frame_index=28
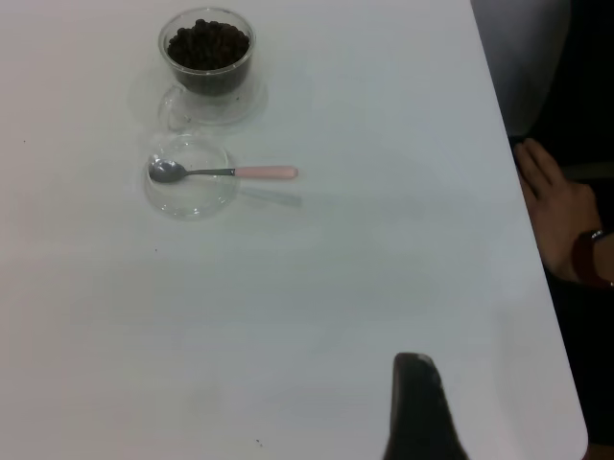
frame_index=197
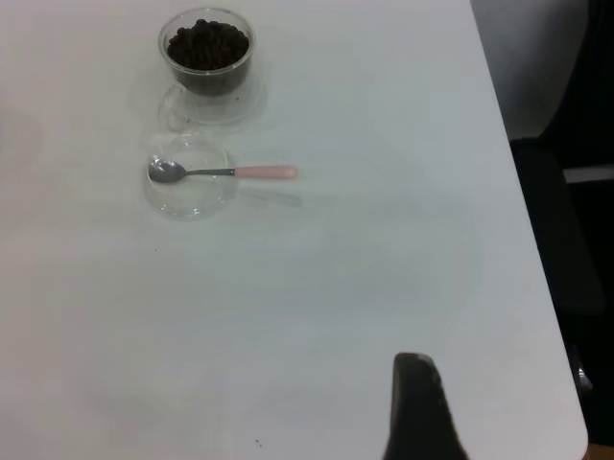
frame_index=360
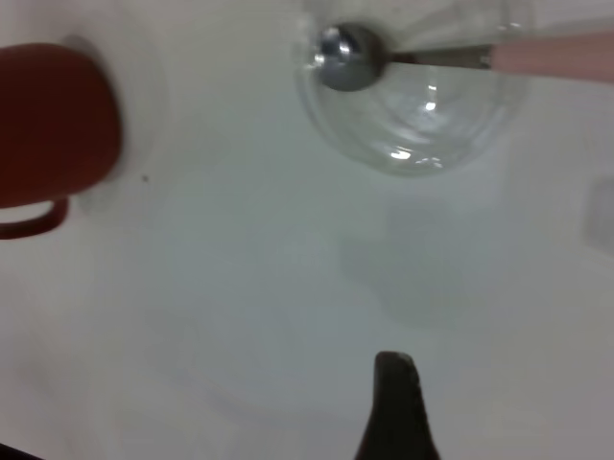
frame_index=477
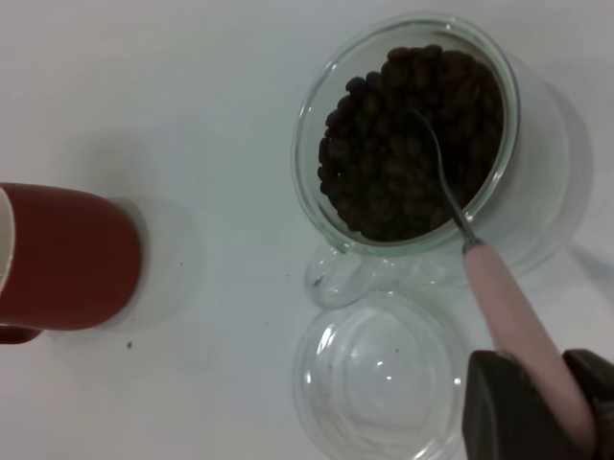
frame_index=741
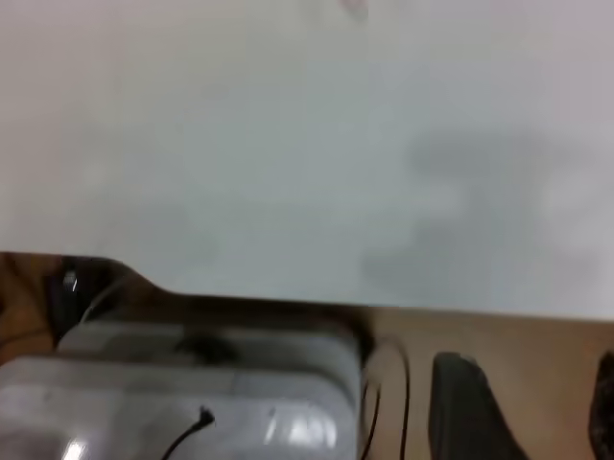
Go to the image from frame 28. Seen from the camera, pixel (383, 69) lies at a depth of 62 centimetres.
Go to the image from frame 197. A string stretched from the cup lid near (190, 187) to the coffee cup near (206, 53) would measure 13 centimetres.
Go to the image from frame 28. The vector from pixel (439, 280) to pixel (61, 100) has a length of 40 centimetres.
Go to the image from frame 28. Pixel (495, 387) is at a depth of 46 centimetres.
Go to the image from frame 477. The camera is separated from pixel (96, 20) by 46 centimetres.
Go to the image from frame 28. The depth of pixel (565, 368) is 47 centimetres.
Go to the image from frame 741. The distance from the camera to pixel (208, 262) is 44 centimetres.
